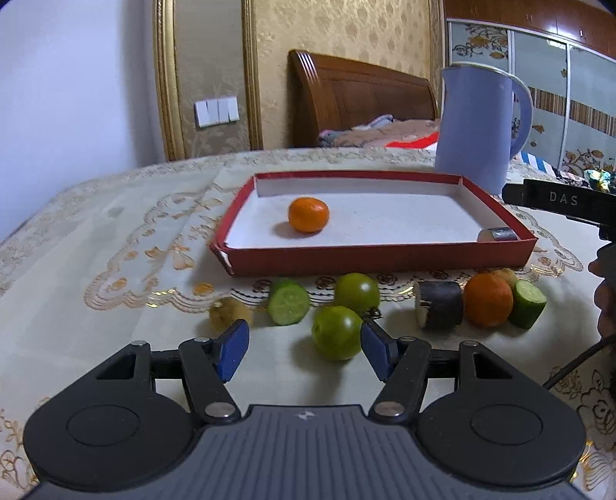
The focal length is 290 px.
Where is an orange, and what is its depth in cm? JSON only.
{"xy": [488, 300], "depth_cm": 17.8}
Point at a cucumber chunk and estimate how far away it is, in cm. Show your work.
Position in the image: (289, 302)
Edge pixels: (271, 320), (301, 286)
Span in pixels = sqrt((301 - 271)**2 + (320 - 286)**2) = 45 px
Actual span ~ 3.2 cm
Distance = focal length * actual span / span in pixels = 290 * 3.2 / 45 = 20.6 cm
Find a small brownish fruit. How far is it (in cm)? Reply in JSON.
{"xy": [225, 314], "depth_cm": 18.2}
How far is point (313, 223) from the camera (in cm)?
29.9
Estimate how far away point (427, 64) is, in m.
2.17
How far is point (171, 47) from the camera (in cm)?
65.7
